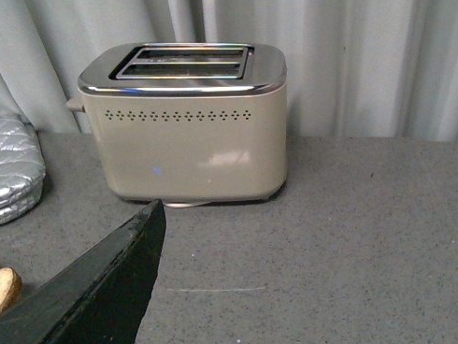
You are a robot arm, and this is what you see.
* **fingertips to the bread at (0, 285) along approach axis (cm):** 15.7
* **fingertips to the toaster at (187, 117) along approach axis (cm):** 29.6
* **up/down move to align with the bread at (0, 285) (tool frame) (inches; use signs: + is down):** 9.7
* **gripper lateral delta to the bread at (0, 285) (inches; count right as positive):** -11.1
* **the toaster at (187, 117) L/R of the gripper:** left
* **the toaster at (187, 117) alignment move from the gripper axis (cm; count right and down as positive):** (-11.4, 13.4)
